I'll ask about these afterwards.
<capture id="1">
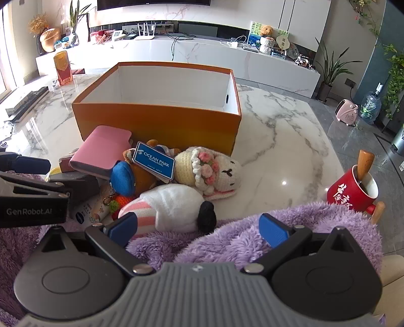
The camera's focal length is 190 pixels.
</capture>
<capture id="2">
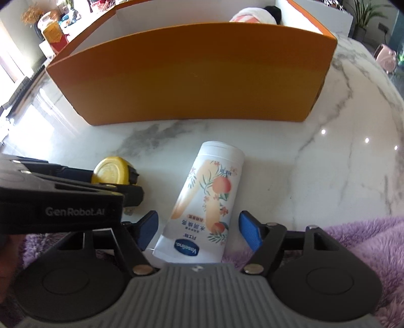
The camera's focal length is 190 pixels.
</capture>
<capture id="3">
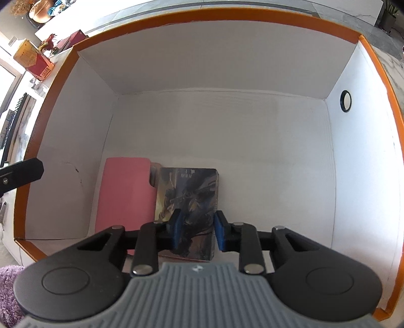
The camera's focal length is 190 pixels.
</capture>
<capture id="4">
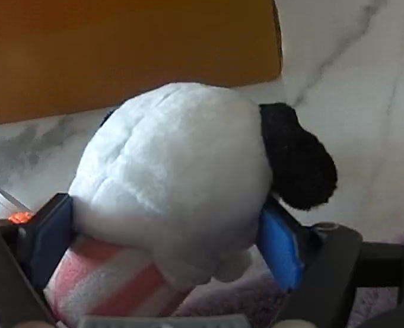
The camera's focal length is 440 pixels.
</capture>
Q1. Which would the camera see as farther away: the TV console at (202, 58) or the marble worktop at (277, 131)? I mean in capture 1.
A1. Probably the TV console.

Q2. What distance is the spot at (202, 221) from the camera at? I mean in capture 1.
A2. It's roughly 239 millimeters from the lens.

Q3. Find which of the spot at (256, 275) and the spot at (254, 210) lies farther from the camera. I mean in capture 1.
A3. That would be the spot at (254, 210).

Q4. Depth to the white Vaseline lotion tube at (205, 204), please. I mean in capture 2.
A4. About 143 millimeters.

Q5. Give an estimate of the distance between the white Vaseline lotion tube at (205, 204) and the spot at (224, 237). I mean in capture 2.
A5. ~30 millimeters

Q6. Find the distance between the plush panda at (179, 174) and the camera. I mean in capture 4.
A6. About 126 millimeters from the camera.

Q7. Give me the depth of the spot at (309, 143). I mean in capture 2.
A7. 187 millimeters or so.

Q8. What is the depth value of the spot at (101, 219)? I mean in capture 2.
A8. 82 millimeters, roughly.

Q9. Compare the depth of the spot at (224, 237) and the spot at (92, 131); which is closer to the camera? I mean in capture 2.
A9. the spot at (224, 237)

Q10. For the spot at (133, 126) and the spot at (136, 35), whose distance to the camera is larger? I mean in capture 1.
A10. The spot at (136, 35) is deeper.

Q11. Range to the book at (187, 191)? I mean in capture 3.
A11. Maybe 155 millimeters.

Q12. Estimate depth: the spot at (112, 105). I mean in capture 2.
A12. It's 199 millimeters away.

